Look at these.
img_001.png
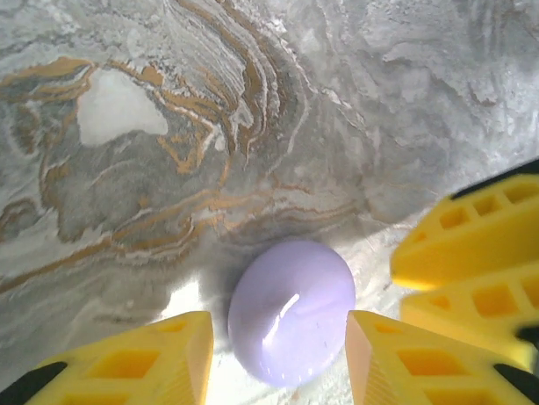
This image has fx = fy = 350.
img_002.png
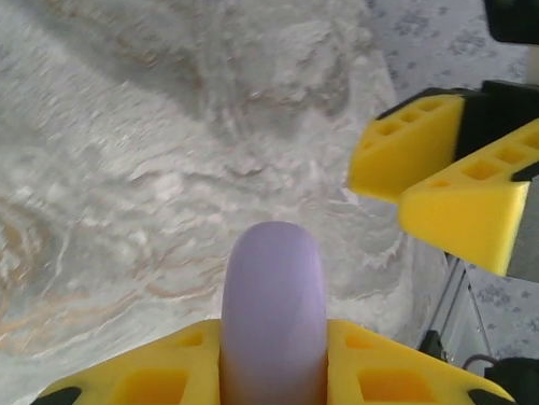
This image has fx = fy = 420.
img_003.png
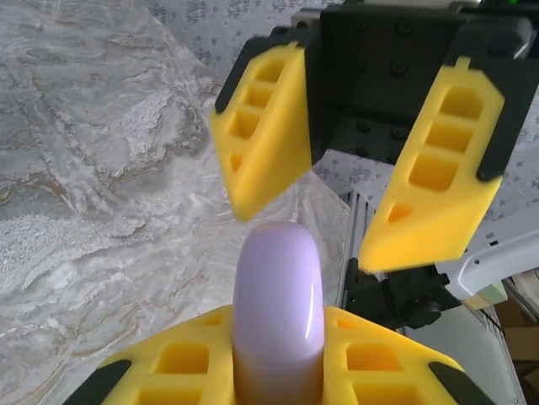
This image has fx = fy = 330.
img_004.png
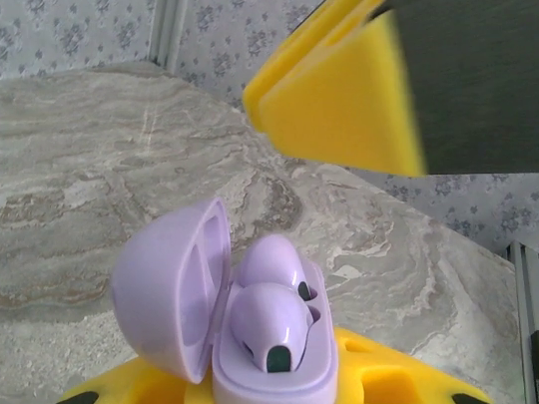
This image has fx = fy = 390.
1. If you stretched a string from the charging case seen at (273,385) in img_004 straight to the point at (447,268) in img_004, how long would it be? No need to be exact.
Close to 51 centimetres.
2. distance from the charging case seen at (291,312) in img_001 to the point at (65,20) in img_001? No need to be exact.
Just about 9 centimetres.
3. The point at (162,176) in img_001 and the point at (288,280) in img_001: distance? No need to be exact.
Straight line: 5 centimetres.
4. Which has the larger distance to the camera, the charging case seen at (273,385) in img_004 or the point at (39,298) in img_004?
The point at (39,298) in img_004 is deeper.
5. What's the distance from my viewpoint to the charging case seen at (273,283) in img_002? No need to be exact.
Depth: 8 centimetres.
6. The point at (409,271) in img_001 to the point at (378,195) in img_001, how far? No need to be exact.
Best guess: 4 centimetres.
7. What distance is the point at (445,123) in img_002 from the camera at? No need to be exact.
It's roughly 19 centimetres from the lens.
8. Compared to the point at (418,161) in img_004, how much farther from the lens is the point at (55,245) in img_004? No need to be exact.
25 centimetres behind.
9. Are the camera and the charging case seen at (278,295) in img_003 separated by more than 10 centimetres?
no
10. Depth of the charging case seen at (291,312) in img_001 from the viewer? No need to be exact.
The charging case seen at (291,312) in img_001 sits about 10 centimetres away.
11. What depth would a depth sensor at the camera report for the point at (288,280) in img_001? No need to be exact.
Around 10 centimetres.
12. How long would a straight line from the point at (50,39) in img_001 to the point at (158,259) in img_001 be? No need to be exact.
Estimated: 6 centimetres.
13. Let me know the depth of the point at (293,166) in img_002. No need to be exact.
It's about 37 centimetres away.
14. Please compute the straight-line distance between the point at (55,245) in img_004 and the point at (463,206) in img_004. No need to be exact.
Just about 60 centimetres.
